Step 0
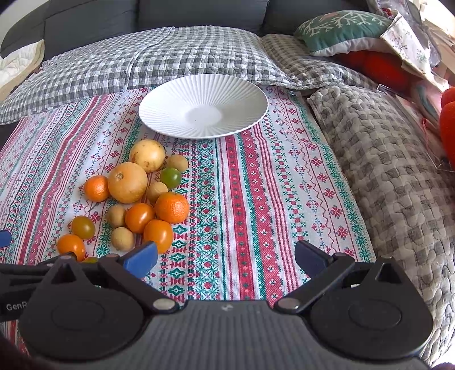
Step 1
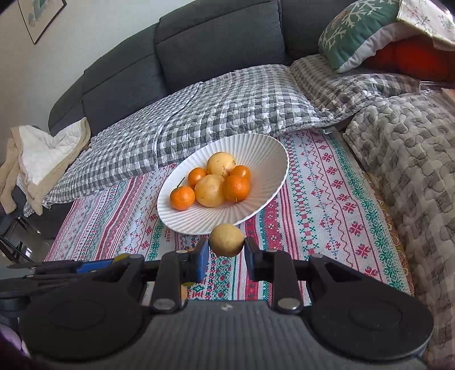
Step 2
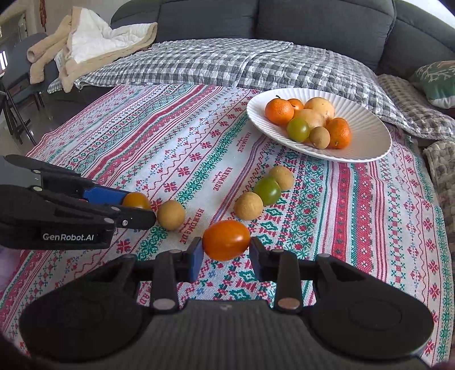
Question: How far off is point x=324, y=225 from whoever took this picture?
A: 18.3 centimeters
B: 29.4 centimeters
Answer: A: 18.3 centimeters

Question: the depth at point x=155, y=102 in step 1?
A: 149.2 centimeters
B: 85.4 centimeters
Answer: B: 85.4 centimeters

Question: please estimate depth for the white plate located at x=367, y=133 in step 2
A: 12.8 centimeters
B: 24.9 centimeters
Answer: B: 24.9 centimeters

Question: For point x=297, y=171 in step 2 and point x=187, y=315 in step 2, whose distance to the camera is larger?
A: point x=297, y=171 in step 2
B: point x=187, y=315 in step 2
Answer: A: point x=297, y=171 in step 2

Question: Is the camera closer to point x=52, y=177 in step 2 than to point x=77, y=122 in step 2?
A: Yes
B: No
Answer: A: Yes

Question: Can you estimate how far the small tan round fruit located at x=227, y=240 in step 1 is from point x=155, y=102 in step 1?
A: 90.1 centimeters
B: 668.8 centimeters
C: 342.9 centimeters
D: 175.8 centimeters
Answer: A: 90.1 centimeters

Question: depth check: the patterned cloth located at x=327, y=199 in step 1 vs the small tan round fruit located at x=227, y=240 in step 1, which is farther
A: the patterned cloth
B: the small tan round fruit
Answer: A: the patterned cloth

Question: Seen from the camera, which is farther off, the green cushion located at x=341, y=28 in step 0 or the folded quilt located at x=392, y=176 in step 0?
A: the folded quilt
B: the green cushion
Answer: B: the green cushion

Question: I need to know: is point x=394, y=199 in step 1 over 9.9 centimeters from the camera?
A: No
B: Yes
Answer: B: Yes

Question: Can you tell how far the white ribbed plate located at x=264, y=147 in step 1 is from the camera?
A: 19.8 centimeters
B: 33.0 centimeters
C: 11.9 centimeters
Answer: B: 33.0 centimeters

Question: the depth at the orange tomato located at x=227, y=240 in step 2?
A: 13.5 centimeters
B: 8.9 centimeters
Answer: A: 13.5 centimeters

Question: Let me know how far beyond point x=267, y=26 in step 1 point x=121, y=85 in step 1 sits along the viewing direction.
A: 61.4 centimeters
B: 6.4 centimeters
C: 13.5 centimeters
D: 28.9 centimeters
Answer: D: 28.9 centimeters

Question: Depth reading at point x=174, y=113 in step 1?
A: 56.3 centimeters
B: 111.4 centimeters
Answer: A: 56.3 centimeters

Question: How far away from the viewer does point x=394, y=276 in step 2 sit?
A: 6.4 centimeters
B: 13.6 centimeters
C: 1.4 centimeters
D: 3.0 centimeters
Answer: B: 13.6 centimeters

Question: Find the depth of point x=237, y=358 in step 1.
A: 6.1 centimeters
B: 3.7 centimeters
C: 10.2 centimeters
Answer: B: 3.7 centimeters

